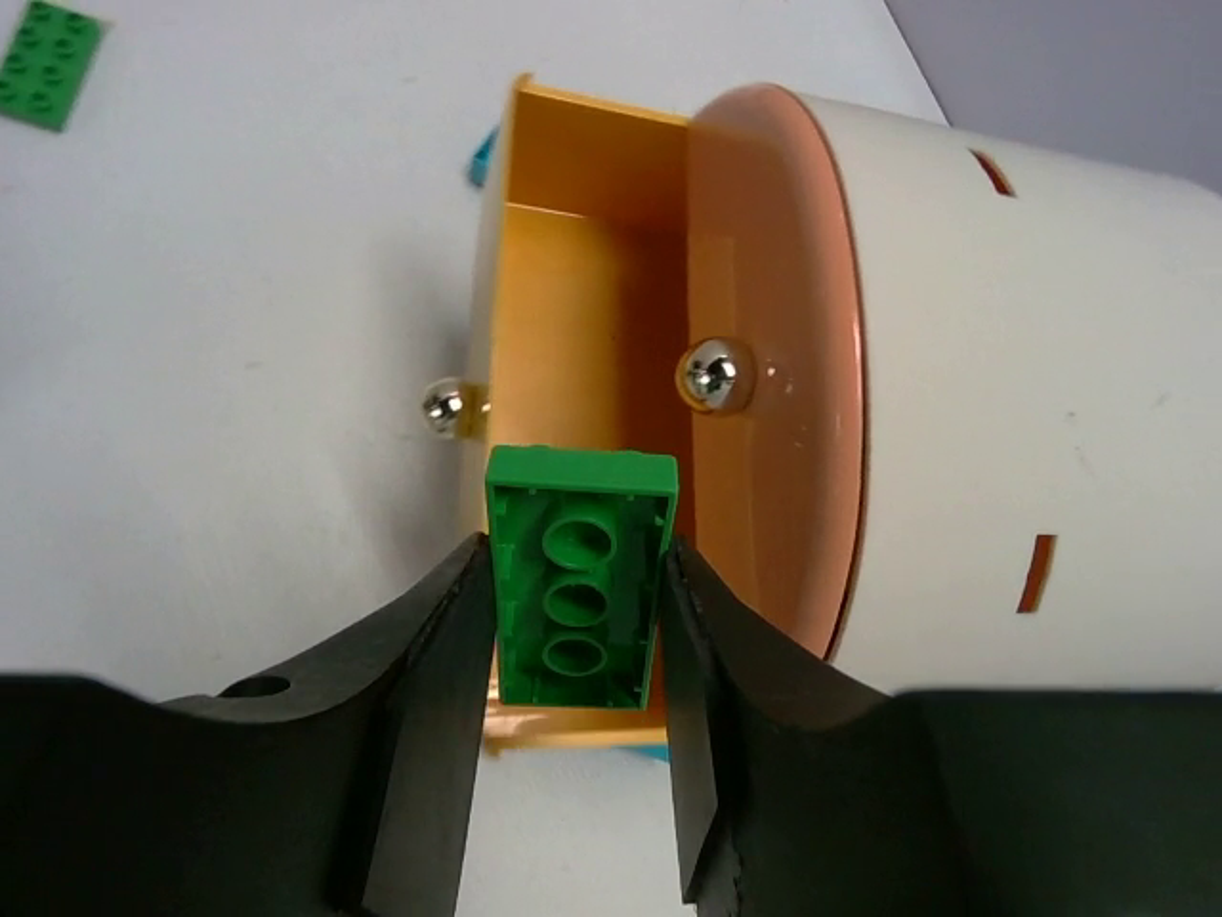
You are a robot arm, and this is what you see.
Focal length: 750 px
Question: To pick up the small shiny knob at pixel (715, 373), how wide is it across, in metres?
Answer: 0.022 m, roughly.

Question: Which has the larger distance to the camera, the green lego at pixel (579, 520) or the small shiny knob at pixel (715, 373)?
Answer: The small shiny knob is farther.

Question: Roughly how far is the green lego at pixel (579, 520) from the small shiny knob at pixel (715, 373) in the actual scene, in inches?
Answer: Best guess: 3.7 in.

